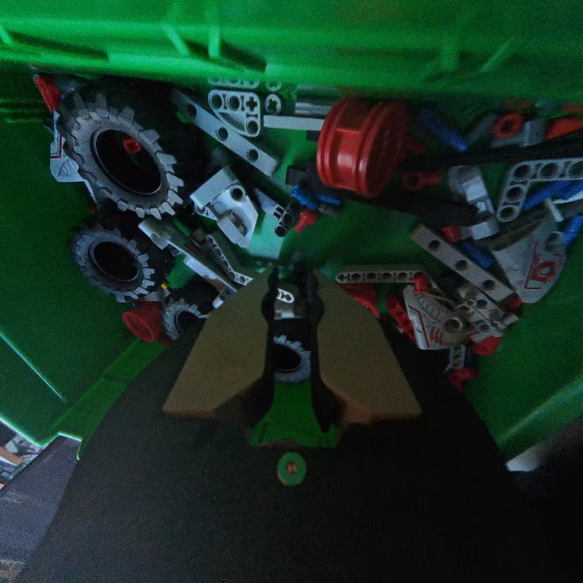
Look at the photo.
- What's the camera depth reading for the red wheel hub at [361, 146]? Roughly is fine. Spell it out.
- Three inches.
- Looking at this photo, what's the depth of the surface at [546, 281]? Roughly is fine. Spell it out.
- Four inches.
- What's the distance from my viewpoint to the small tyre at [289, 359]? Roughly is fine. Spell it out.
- Seven inches.
